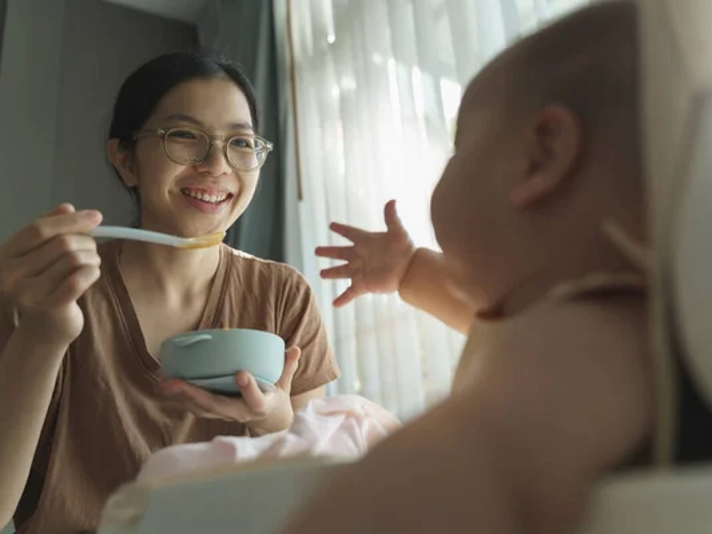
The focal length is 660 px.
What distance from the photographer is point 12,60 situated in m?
2.40

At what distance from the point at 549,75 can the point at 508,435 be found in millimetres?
258

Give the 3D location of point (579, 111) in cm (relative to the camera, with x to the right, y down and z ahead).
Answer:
(14, -10, 41)

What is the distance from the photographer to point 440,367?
1.44 metres

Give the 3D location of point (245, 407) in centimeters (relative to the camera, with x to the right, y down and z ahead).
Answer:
(-15, 19, 88)

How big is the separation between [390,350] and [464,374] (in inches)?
46.2

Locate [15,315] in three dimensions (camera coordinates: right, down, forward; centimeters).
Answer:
(-49, 7, 95)

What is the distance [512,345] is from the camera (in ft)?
1.12

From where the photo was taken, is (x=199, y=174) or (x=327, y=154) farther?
(x=327, y=154)

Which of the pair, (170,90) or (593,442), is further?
(170,90)

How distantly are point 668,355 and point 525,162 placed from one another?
0.56 feet

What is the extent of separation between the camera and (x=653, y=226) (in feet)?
1.05

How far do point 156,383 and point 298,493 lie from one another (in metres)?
0.63

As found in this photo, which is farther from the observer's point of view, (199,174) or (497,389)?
(199,174)

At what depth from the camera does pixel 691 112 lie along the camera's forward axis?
0.31 metres

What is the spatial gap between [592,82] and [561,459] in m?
0.24

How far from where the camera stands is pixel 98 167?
2.57m

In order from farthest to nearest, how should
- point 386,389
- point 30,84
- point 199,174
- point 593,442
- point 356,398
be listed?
point 30,84
point 386,389
point 199,174
point 356,398
point 593,442

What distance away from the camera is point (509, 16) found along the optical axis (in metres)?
1.33

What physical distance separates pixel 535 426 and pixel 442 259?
0.46 metres

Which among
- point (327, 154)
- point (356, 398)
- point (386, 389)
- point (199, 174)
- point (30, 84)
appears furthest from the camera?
point (30, 84)

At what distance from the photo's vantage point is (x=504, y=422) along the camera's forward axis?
0.99 feet

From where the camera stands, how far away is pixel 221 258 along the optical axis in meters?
1.25
